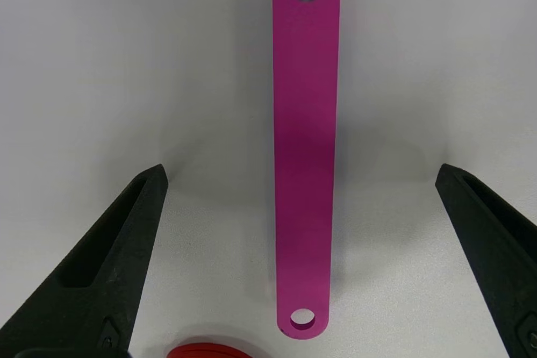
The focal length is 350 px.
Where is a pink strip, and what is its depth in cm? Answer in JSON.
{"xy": [304, 19], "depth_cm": 9.3}
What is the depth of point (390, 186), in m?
0.130
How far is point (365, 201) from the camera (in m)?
0.132
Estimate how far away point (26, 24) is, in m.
0.116
